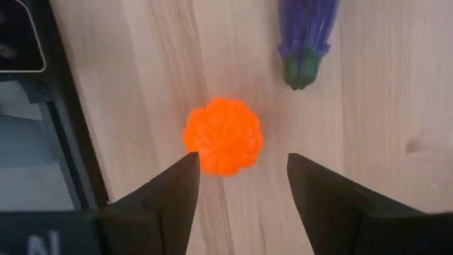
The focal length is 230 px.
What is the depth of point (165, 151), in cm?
17.6
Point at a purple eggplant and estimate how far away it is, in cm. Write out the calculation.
Location: (307, 35)
Opposite edges: (279, 44), (330, 45)
Apparent size = sqrt((330 - 279)^2 + (45 - 44)^2) = 51 px
Real size ≈ 2.9 cm
Depth = focal length * real size / apparent size = 230 * 2.9 / 51 = 13.1 cm
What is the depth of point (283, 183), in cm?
17.9
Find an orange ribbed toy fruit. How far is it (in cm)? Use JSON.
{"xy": [223, 134], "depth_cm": 13.4}
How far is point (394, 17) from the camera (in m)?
0.149
